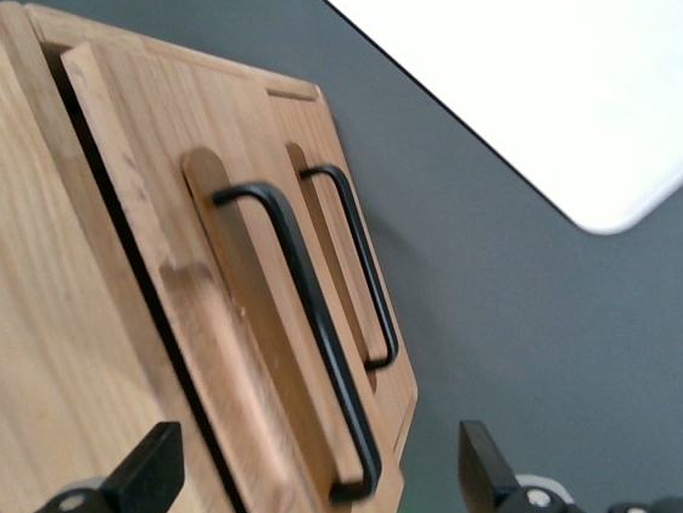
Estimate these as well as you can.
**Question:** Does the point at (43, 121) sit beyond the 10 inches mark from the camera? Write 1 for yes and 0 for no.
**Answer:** 0

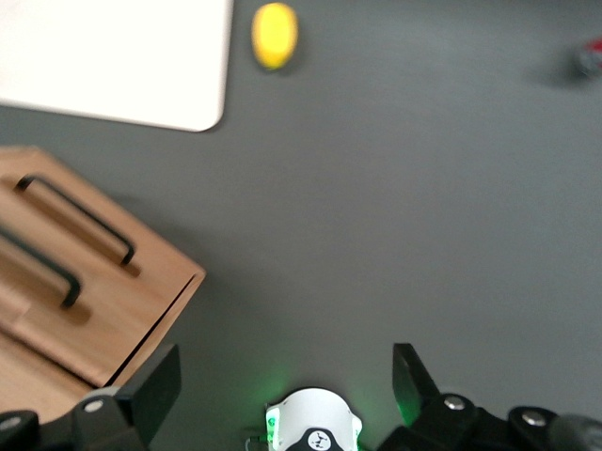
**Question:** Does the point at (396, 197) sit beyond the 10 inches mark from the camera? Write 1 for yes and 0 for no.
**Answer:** 1

